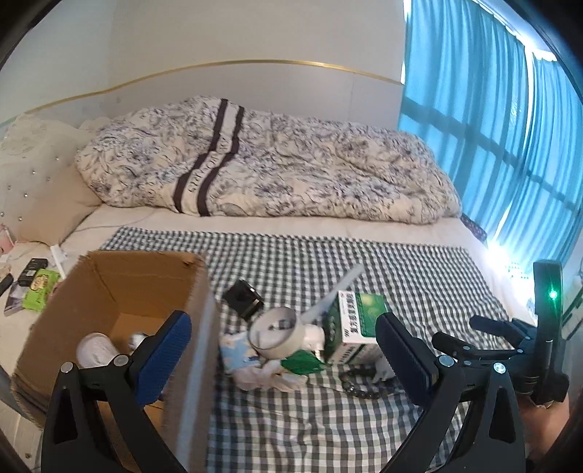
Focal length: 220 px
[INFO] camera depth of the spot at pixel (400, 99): 1029 mm
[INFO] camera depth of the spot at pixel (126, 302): 318 mm
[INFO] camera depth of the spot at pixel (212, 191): 646 mm
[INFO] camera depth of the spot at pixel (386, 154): 764 mm
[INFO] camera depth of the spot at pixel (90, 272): 259 mm
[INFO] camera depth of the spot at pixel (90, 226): 574 mm
